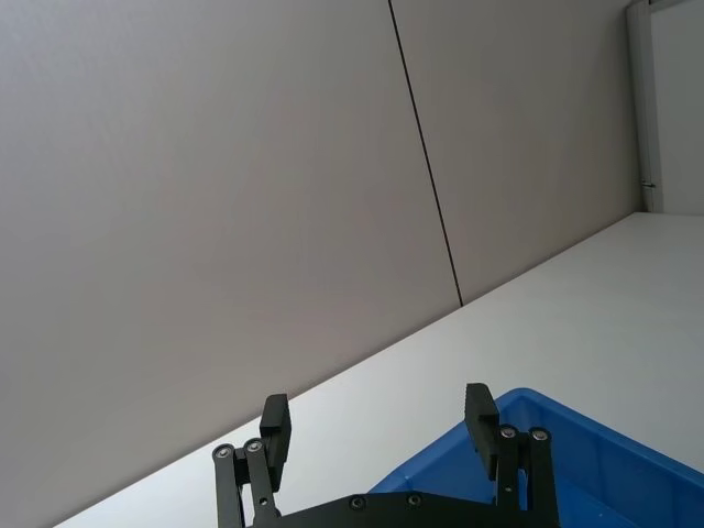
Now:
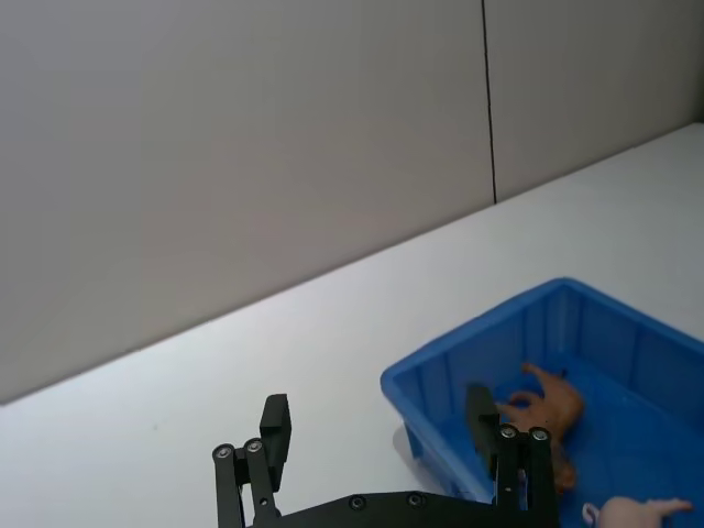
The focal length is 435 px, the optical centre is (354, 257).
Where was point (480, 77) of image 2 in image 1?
[428, 194]
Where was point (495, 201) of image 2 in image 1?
[461, 304]
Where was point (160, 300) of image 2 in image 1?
[126, 442]
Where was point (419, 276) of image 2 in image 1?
[391, 390]
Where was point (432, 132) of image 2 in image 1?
[390, 247]
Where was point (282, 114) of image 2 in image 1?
[244, 247]
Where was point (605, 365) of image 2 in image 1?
[577, 478]
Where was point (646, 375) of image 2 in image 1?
[615, 488]
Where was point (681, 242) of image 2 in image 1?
[637, 333]
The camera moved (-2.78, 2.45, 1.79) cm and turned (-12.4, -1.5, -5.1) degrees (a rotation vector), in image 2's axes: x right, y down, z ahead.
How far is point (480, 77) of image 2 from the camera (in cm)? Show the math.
Match in image 1: (428, 194)
Lens distortion: small
Corrected for the turn = (428, 194) rotated by (12.4, 1.5, 5.1) degrees = (454, 101)
Parallax in x = 454 − 480 = -26 px
Pixels from centre = 454 − 354 = 100 px
Depth = (focal length × move right − pixels from centre × move ahead) ÷ parallax = (435 × (-2.78) − 100 × 1.79) ÷ (-26) = (-1209.3 − 179) ÷ (-26) = -1388.3 ÷ (-26) = 53.4 cm
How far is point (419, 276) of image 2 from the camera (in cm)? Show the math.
Match in image 1: (391, 390)
Lens distortion: small
Corrected for the turn = (391, 390) rotated by (12.4, 1.5, 5.1) degrees = (393, 295)
Parallax in x = 393 − 419 = -26 px
Pixels from centre = 393 − 354 = 39 px
Depth = (focal length × move right − pixels from centre × move ahead) ÷ parallax = (435 × (-2.78) − 39 × 1.79) ÷ (-26) = (-1209.3 − 69.81) ÷ (-26) = -1279.11 ÷ (-26) = 49.2 cm
